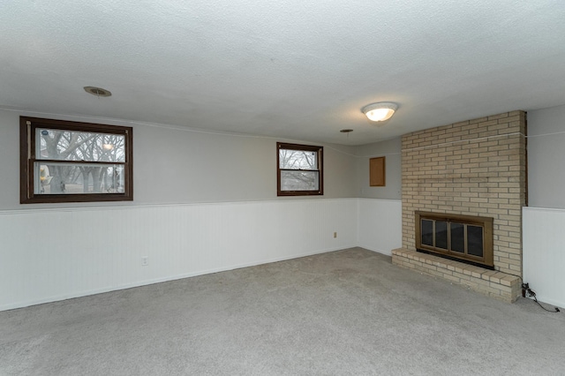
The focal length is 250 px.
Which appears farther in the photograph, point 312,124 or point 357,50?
point 312,124

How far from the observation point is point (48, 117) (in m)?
3.17

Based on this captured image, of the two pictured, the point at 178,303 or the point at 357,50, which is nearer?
the point at 357,50

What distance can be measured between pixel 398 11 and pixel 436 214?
3592 mm

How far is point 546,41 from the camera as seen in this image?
166cm

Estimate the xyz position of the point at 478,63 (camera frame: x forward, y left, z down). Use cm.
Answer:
(195, -150, -96)

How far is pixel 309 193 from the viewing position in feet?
17.1

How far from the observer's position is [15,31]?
1.53 metres

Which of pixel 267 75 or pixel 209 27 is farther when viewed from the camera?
pixel 267 75

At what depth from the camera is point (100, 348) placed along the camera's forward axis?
2221 millimetres

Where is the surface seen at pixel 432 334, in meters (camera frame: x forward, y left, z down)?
(2.36, -1.39, 1.36)

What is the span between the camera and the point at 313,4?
1324 mm

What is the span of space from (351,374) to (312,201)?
3470mm

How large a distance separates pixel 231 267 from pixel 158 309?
1510 millimetres

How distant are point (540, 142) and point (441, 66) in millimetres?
2301

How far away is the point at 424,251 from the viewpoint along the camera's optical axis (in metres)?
4.30

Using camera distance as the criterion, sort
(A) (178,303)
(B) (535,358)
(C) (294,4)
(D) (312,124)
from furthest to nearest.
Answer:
(D) (312,124), (A) (178,303), (B) (535,358), (C) (294,4)

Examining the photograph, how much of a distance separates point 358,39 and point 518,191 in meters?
3.10

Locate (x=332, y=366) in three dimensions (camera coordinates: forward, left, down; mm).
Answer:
(1966, -386, 1382)

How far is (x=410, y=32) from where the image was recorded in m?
1.56

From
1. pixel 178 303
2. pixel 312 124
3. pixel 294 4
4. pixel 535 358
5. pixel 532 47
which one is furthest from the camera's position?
pixel 312 124

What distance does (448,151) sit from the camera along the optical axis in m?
3.95

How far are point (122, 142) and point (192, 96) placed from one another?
1667 mm
